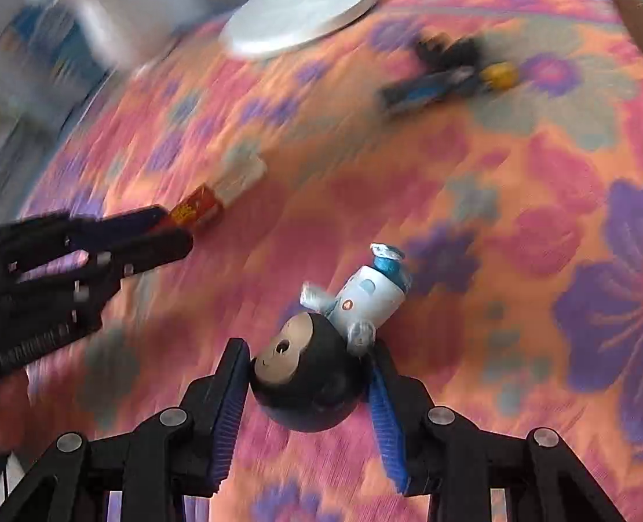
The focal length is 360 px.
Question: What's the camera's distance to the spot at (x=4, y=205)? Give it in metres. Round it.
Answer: 0.40 m

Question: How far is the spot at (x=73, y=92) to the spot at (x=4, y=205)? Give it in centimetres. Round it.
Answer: 22 cm

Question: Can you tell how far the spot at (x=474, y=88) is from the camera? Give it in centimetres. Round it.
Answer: 17 cm

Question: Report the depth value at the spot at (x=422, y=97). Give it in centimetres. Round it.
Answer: 17 cm

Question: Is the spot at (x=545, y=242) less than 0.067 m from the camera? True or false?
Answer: false

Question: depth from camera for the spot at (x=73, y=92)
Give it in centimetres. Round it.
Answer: 44 cm

